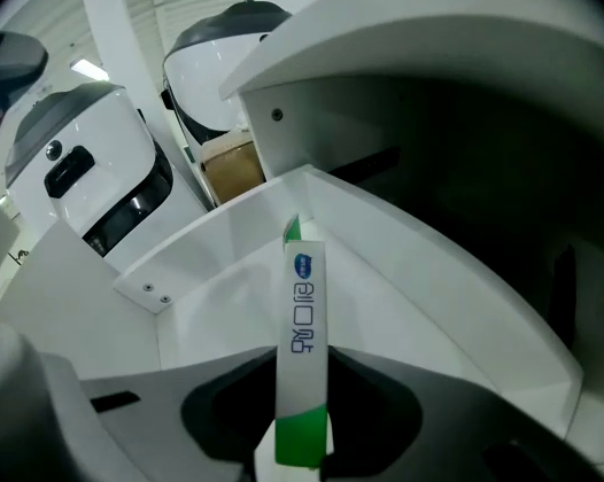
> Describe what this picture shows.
A gripper holds a slim upright carton over a pale tray-like compartment, with rounded machines with dark tops in the background.
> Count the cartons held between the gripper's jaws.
Just one.
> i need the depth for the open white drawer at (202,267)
It's about 22.1 cm away.
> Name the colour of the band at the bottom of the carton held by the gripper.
The band at the bottom of the carton is green.
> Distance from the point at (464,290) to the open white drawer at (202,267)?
It's about 28.8 cm.
